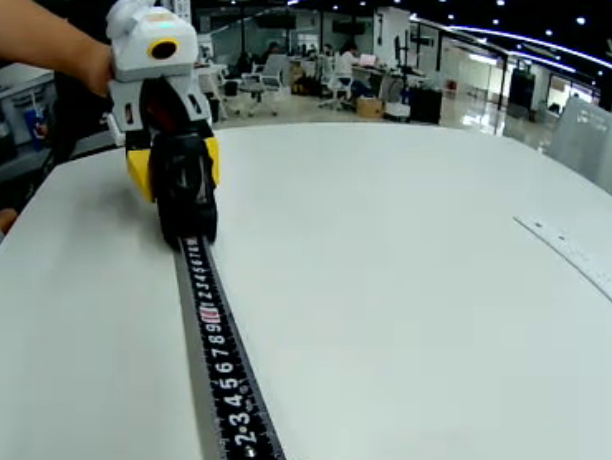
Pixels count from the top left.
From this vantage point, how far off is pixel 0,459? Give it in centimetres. 9.5
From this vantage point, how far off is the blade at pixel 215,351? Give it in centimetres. 15.9
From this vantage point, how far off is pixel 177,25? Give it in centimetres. 26.9
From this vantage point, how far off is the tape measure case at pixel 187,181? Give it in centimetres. 24.8
